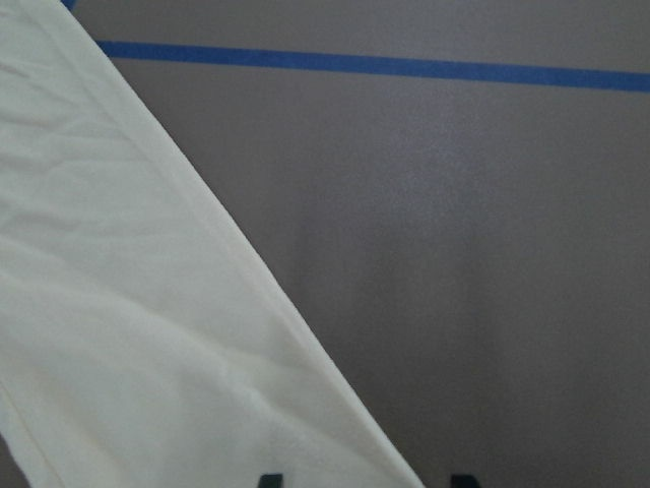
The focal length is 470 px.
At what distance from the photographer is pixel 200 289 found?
18.8cm

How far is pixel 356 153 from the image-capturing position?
0.20 meters

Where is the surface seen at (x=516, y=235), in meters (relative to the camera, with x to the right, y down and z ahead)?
(0.075, -0.003, 0.185)

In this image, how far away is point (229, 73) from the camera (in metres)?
0.23

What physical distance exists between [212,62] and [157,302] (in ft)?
0.40

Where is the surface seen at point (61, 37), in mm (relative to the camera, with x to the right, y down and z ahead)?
(-138, -107, 245)

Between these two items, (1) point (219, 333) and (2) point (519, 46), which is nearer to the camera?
(1) point (219, 333)

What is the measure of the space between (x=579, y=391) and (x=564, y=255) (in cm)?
5.0

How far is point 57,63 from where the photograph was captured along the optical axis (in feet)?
0.78

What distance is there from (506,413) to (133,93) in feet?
0.70

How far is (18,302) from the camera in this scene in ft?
0.63

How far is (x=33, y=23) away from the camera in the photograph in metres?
0.25

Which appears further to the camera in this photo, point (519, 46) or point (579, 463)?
point (519, 46)

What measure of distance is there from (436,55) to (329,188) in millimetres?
84

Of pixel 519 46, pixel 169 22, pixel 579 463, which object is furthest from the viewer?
pixel 169 22

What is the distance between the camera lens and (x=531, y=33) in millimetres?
220

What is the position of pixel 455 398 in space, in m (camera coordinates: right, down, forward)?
(0.045, 0.055, 0.165)

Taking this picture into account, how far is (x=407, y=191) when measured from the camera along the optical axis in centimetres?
19.6

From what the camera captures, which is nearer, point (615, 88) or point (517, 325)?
point (517, 325)

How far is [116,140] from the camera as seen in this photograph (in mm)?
218

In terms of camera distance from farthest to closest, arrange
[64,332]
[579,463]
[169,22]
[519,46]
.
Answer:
1. [169,22]
2. [519,46]
3. [64,332]
4. [579,463]

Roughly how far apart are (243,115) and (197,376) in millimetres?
117

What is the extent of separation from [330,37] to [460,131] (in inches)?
3.20
